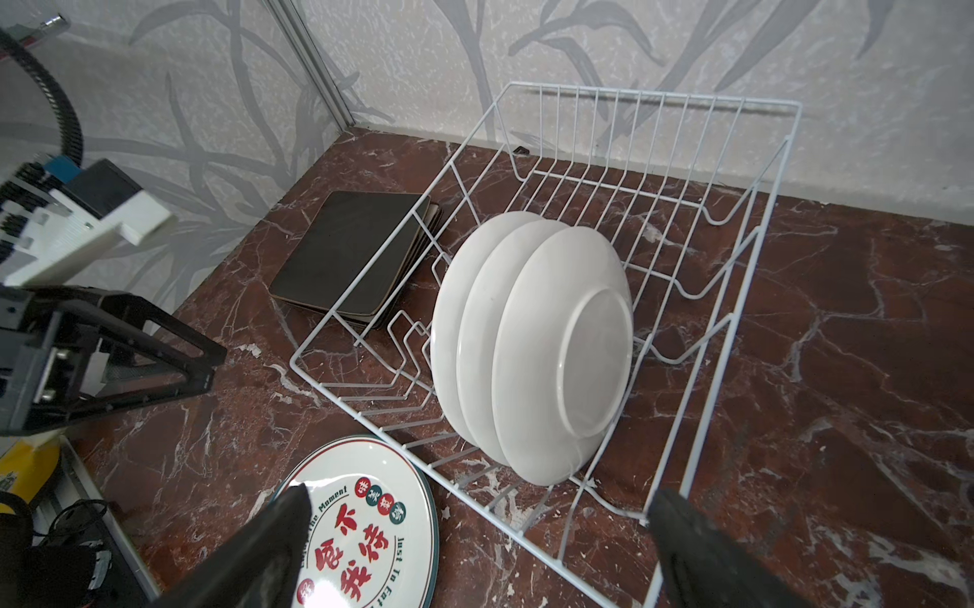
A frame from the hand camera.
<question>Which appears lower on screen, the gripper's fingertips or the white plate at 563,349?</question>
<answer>the gripper's fingertips</answer>
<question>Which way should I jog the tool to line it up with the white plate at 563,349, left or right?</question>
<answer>right</answer>
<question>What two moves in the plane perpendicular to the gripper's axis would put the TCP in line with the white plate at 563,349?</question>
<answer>right: 6.3cm, then down: 4.3cm</answer>
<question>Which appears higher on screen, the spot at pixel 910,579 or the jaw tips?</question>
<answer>the jaw tips</answer>
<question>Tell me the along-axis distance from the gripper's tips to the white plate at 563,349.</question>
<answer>approximately 13.5cm</answer>
